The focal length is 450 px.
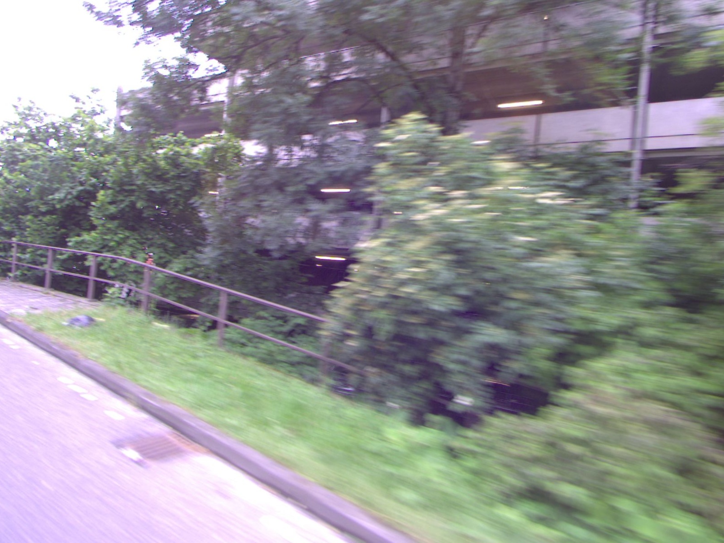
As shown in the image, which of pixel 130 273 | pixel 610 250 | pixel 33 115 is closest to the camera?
pixel 610 250

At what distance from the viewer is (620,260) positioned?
519 cm

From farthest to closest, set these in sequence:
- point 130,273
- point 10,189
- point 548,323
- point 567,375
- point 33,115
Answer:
point 33,115 → point 10,189 → point 130,273 → point 567,375 → point 548,323

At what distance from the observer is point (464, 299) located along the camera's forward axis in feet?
16.1

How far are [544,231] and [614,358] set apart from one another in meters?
1.44

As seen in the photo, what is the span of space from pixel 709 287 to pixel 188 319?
20624 millimetres

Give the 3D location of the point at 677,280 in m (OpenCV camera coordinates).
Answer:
(4.07, 0.12, 5.63)

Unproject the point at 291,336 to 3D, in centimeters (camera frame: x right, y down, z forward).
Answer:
(-159, 143, 1015)

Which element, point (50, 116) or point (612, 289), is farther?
point (50, 116)

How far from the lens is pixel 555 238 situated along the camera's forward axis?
538cm

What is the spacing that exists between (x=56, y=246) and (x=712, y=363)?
14763 millimetres

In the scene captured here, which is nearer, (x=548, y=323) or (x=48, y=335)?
(x=548, y=323)

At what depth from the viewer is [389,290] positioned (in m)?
4.91

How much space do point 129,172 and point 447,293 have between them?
392 inches

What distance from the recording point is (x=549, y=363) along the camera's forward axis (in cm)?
447

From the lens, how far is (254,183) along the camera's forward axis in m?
9.13

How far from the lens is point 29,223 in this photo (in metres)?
11.6

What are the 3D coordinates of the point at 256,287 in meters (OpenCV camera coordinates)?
(-2.55, 0.38, 10.91)

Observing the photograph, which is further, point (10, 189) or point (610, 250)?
point (10, 189)

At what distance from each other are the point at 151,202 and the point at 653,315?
11712 mm

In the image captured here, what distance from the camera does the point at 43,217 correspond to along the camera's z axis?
12535 millimetres

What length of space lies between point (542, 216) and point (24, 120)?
15833 millimetres

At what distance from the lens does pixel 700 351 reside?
13.0 feet
